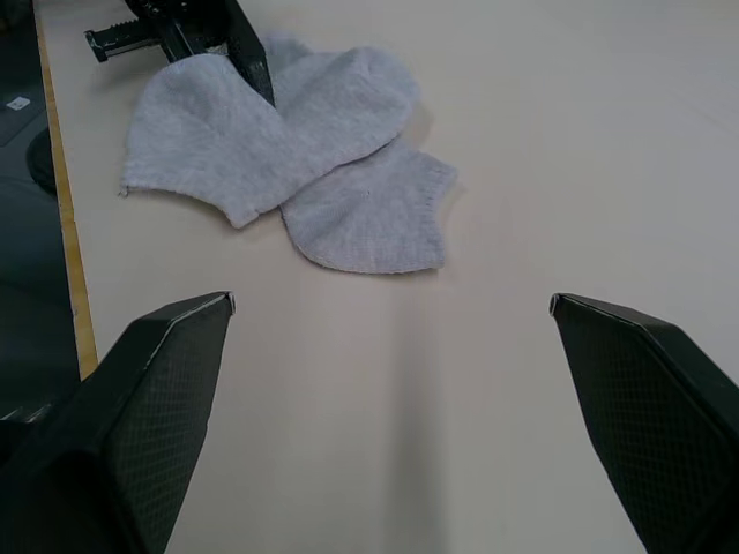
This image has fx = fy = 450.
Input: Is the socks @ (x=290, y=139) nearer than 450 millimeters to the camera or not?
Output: yes
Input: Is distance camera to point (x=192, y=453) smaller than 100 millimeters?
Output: yes
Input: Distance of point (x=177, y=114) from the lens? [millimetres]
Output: 244
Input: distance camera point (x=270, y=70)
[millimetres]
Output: 279
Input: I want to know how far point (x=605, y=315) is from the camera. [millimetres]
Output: 82
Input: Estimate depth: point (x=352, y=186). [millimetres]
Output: 224
